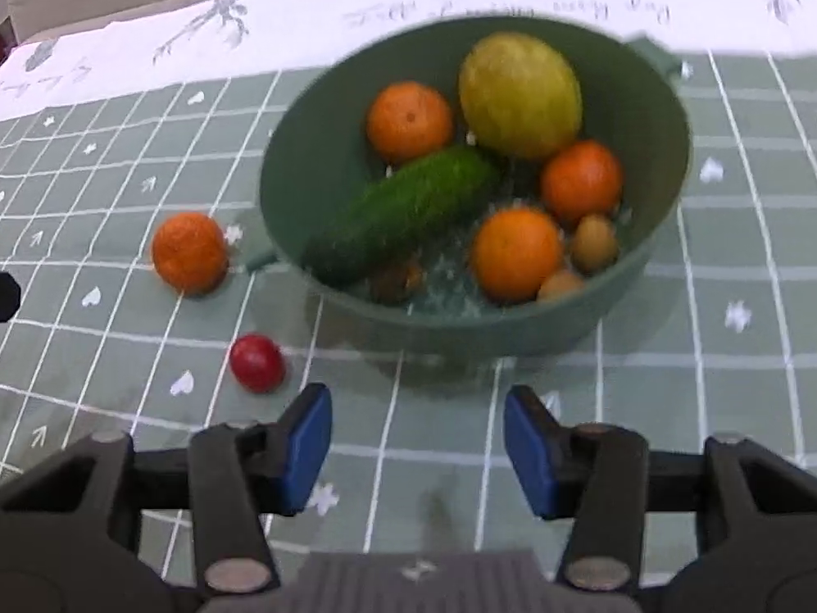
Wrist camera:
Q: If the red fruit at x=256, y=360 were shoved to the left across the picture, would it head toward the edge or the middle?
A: the edge
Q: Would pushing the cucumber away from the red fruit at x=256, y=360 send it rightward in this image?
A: yes
